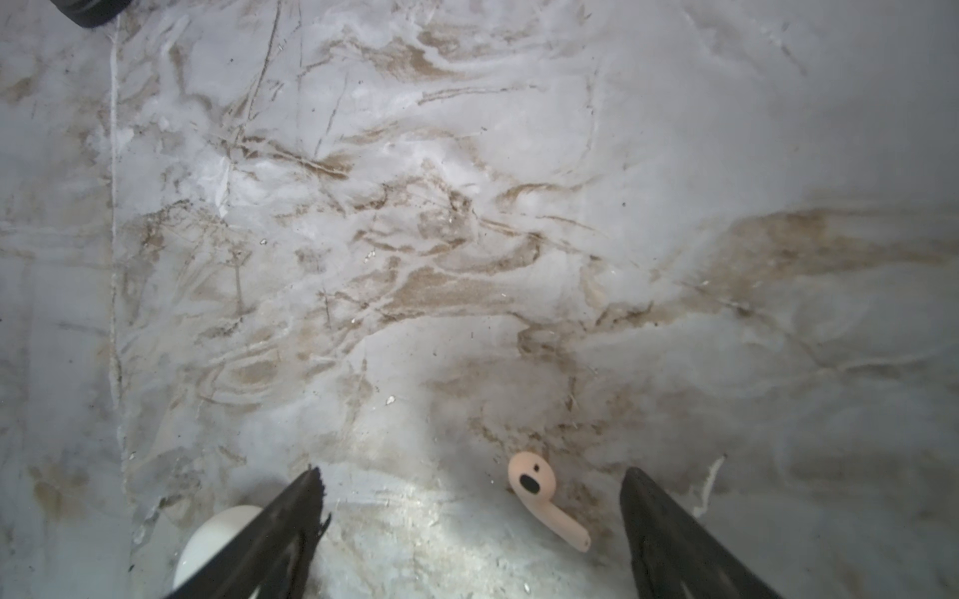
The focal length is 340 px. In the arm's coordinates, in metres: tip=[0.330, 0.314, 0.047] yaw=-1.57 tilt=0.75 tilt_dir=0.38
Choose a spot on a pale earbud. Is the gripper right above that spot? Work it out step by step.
Pale earbud: at (531, 472)
Spot straight below the gripper: (494, 463)
Gap right in the picture ≈ 0.014 m
Gap up in the picture ≈ -0.001 m
Picture right, in the arm's axes = (cos(yaw), sin(yaw)) = (cos(-1.57), sin(-1.57)) = (0.001, -1.000)
Picture up, in the arm's axes = (-sin(yaw), cos(yaw)) = (1.000, 0.001)
Move = gap right × picture right + gap up × picture up = 0.014 × (0.001, -1.000) + (-0.001) × (1.000, 0.001) = (-0.001, -0.014) m
Target = tip + move = (0.330, 0.314) + (-0.001, -0.014) = (0.329, 0.300) m
Distance to move = √((-0.001)² + (-0.014)²) = 0.014 m
Lined up (within 0.02 m)? 0.014 < 0.02, so yes
